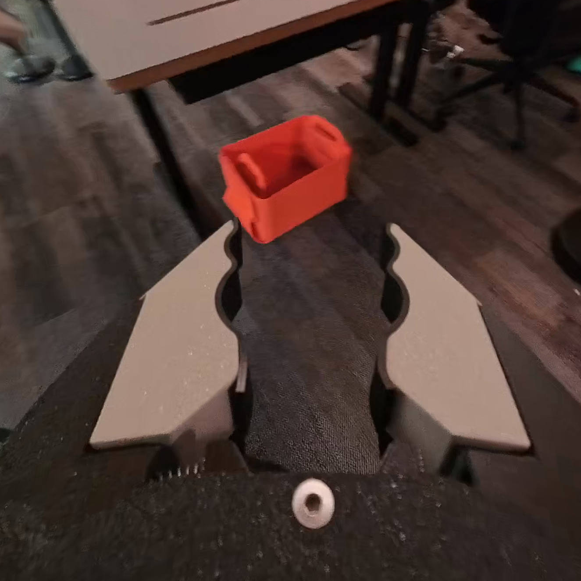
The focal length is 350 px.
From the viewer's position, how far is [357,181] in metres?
1.509

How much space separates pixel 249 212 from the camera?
1.242 m

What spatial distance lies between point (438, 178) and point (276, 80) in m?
1.092

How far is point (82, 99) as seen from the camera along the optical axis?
1900mm

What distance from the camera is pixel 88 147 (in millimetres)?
1715

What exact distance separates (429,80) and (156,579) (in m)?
2.298

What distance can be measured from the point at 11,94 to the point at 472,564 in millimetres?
2702

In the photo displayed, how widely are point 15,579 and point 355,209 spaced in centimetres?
147.5

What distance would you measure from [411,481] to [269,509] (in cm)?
2.1

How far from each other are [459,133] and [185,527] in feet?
6.396

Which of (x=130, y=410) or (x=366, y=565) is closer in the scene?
(x=366, y=565)

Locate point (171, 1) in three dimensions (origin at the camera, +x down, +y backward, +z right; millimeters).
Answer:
(-715, -818, -284)

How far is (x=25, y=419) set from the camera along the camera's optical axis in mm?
71

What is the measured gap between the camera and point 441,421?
0.065 metres

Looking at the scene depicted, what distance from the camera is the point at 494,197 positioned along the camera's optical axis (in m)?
1.414

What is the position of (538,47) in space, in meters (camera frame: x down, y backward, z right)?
(-0.939, -1.187, 0.955)

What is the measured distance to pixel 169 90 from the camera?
1899 millimetres

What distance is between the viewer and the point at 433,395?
6.9 centimetres

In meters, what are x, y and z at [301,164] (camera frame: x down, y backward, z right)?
(-0.583, -1.541, 0.065)
